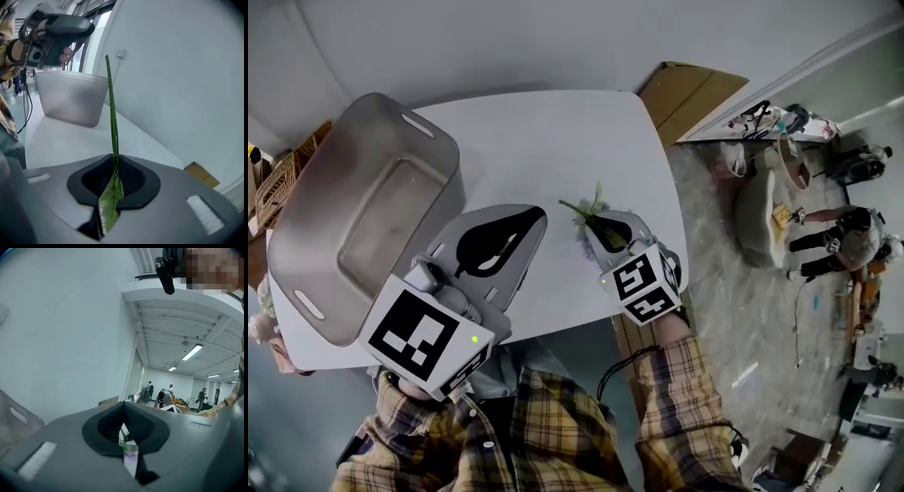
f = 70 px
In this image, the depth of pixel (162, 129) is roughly 23 inches.
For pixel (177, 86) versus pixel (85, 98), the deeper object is pixel (177, 86).
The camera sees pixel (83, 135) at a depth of 12 inches.
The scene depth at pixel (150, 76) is 19 inches.
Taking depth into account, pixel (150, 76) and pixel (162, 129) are 18 inches apart.
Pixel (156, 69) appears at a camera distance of 18 inches.
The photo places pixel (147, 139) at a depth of 19 inches.
